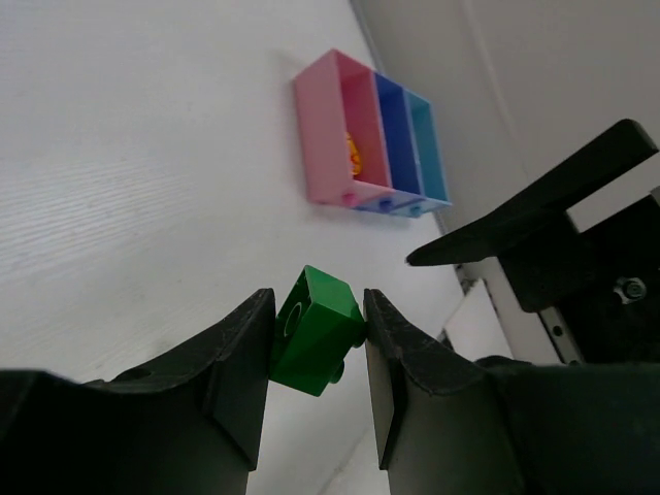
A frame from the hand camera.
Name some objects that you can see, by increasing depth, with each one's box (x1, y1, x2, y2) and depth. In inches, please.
pink storage bin: [294, 50, 394, 207], 17.8 in
yellow object: [346, 132, 362, 176], 20.1 in
blue storage bin: [356, 73, 422, 214], 22.5 in

